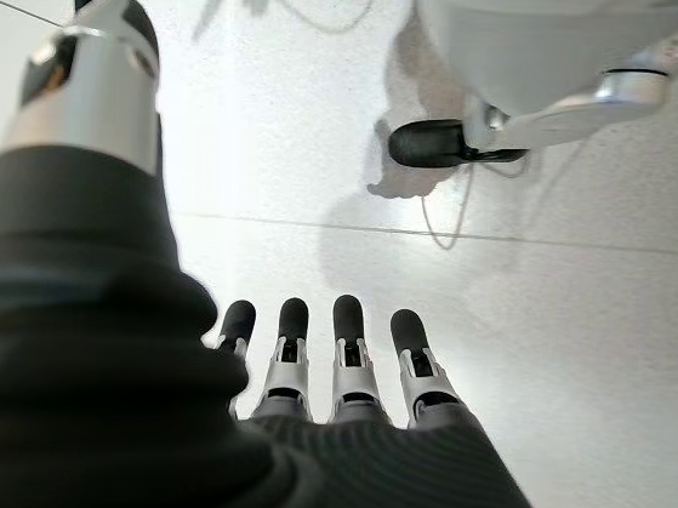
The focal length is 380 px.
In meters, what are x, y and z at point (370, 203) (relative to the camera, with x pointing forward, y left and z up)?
(0.628, -0.051, 0.084)

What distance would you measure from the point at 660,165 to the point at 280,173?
0.561 m

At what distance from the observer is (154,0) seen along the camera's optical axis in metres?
0.614

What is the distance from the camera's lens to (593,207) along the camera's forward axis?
2.044 ft

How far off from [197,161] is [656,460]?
2.888ft

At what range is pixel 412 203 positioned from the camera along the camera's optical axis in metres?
0.627

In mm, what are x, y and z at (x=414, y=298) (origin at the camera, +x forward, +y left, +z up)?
(650, -123, -74)

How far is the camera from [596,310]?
0.641m

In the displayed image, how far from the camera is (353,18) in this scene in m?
0.581

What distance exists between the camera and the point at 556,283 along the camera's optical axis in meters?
0.636

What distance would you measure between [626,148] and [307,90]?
48.0cm

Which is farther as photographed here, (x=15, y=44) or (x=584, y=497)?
(x=584, y=497)

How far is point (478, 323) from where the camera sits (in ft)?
2.126

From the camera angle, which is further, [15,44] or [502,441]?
[502,441]

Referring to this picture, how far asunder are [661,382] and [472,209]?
0.386 m

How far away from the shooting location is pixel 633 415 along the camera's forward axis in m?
0.663

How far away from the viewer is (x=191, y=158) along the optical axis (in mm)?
650

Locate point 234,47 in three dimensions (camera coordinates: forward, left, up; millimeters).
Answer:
(611, 172, 339)

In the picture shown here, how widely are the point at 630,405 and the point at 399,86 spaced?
0.607m

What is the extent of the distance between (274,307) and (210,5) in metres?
0.516
